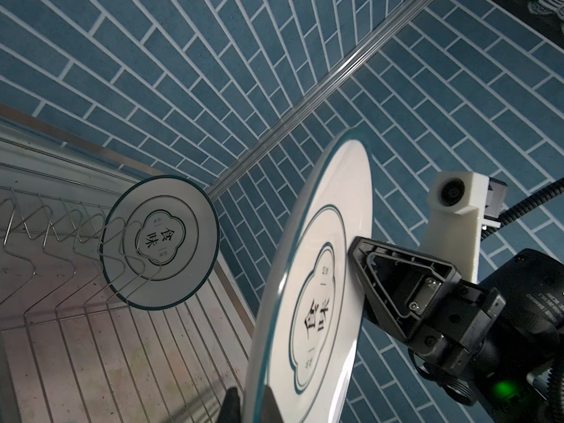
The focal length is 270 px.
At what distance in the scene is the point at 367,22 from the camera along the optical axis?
0.726 meters

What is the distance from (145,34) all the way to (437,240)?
0.492 meters

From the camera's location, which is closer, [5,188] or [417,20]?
[5,188]

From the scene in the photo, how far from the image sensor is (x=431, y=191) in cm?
23.9

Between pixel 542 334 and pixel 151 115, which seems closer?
pixel 542 334

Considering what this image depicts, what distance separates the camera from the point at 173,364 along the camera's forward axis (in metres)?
0.364

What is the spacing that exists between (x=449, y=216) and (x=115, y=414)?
14.69 inches

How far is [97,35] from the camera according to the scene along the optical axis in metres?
0.396

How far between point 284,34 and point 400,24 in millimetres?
334

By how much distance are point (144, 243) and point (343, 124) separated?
0.603 meters

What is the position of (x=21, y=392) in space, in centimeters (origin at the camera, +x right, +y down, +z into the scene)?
(-23.7, 15.3, 20.0)

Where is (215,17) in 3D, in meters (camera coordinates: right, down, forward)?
(-0.119, -0.308, 0.488)

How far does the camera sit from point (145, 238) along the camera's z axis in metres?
0.345

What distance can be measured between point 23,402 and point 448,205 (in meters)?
0.393

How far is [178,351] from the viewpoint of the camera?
38.6 cm

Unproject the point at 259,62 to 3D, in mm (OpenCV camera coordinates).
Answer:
(-55, -296, 613)

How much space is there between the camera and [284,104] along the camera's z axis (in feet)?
2.525

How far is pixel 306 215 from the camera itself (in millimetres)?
81

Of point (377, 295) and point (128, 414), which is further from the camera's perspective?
point (128, 414)

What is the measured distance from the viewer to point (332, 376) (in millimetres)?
159

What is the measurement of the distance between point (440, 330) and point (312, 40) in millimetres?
641

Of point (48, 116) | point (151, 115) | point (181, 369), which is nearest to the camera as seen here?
point (181, 369)

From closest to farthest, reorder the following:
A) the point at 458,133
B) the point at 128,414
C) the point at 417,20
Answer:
the point at 128,414
the point at 458,133
the point at 417,20
